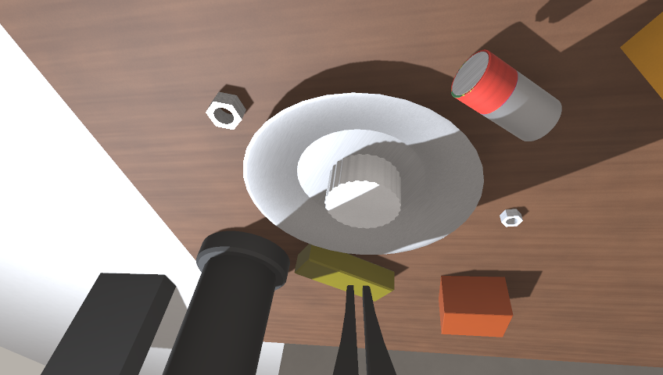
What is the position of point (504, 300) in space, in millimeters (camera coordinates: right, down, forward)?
(156, 102, 329)

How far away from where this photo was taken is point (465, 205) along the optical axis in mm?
251

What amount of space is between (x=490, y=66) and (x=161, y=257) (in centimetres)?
220.0

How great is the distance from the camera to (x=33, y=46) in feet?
0.699

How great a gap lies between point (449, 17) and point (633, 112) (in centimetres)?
11.9

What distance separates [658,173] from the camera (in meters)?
0.230

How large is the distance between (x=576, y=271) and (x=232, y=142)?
31.3 centimetres

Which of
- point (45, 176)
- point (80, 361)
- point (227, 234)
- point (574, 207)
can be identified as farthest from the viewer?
point (80, 361)

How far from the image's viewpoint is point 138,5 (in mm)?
188

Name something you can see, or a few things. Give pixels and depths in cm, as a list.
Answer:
- cap (363,191): 23.3 cm
- plate (370,128): 22.3 cm
- block (344,271): 33.0 cm
- battery (506,96): 17.5 cm
- nut (223,116): 23.1 cm

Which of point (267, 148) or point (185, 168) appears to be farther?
point (185, 168)

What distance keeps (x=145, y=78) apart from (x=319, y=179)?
0.419 ft

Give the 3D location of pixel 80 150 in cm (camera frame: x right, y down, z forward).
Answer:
(-99.5, -14.7, 144.9)

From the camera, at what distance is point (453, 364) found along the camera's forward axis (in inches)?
24.91

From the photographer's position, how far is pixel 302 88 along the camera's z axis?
8.41 inches

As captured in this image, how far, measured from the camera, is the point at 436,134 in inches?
8.29

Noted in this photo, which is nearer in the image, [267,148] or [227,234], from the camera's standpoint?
[267,148]

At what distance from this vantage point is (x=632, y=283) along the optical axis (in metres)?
0.327
